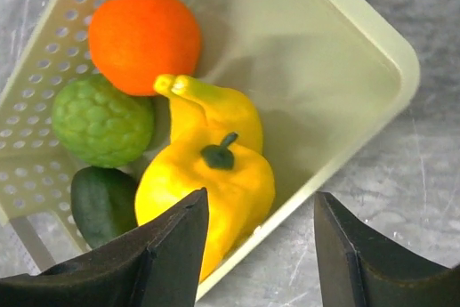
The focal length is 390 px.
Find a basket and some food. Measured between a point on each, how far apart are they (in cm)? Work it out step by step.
Basket: pixel (304, 49), depth: about 27.0 cm
Food: pixel (145, 34), depth: about 24.5 cm
Gap across the image: about 10.3 cm
Depth gap = 27.0 - 24.5 = 2.5 cm
Straight-line distance = sqrt(gap across the image^2 + depth gap^2) = sqrt(10.3^2 + 2.5^2) = 10.6 cm
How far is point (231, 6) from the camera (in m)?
0.291
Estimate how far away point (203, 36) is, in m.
0.303
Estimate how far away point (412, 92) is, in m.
0.165
